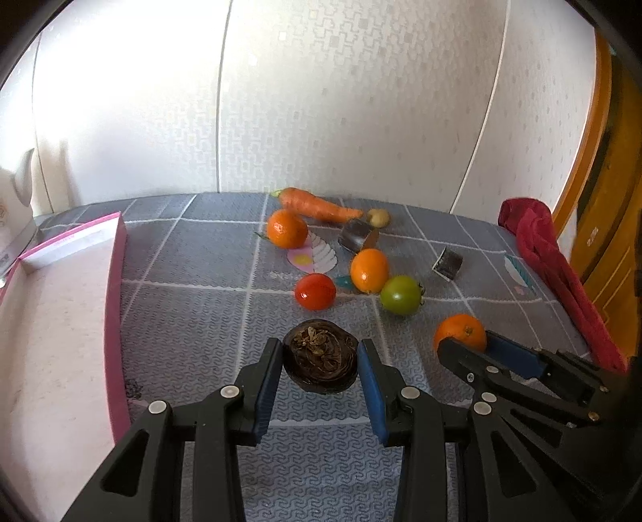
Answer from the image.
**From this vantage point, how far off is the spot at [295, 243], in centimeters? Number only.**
23.5

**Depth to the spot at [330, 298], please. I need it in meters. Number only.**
0.188

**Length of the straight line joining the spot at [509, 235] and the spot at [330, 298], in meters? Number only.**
0.458

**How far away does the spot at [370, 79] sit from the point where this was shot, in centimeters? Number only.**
23.8

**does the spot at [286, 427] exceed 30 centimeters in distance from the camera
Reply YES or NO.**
NO

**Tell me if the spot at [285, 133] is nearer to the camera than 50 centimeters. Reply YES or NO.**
YES

